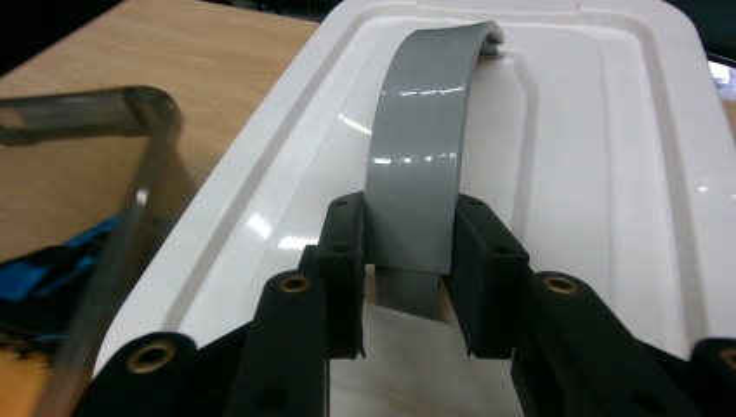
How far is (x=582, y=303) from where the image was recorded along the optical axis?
0.064m

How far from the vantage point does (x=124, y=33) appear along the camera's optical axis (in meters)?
0.500

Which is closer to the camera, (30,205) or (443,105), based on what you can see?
(443,105)

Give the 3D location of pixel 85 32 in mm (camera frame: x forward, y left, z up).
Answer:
(514, 386, 242)

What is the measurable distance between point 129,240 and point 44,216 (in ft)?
0.818

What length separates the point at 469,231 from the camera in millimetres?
85

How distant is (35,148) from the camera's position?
23.4 centimetres

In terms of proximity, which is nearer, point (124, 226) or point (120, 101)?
point (124, 226)

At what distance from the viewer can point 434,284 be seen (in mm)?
104

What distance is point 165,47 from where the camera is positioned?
471 mm

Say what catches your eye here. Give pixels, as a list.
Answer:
- white lid [589, 174]

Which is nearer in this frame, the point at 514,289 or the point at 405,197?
the point at 514,289

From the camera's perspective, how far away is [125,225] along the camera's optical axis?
0.160 meters

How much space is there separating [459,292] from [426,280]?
0.016 m

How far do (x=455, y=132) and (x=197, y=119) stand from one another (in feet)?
1.154

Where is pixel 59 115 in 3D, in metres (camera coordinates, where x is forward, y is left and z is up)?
(0.216, 0.177, 0.053)

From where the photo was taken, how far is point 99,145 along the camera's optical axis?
235mm

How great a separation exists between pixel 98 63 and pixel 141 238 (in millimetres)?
428
